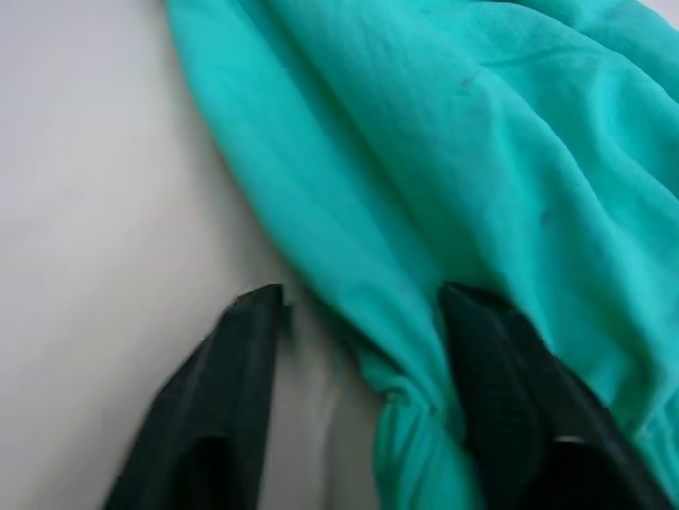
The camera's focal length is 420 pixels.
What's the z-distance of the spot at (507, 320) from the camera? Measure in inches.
2.8 inches
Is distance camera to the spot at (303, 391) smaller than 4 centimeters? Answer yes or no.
No
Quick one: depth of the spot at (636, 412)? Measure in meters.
0.076 meters
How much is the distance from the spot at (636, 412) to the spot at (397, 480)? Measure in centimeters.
4.7 centimeters
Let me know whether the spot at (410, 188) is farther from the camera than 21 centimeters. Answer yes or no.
No
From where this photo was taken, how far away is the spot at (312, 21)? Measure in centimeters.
10.7 centimeters
